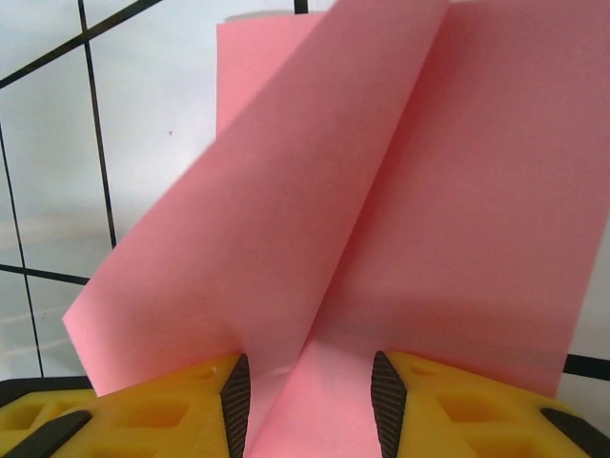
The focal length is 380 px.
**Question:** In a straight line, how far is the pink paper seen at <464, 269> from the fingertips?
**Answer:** 4.4 cm

